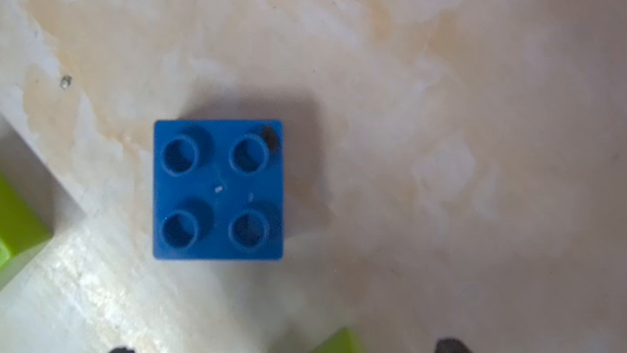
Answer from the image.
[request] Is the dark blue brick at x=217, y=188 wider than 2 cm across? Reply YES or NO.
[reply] YES
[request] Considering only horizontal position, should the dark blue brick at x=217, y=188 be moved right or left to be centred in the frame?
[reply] Right
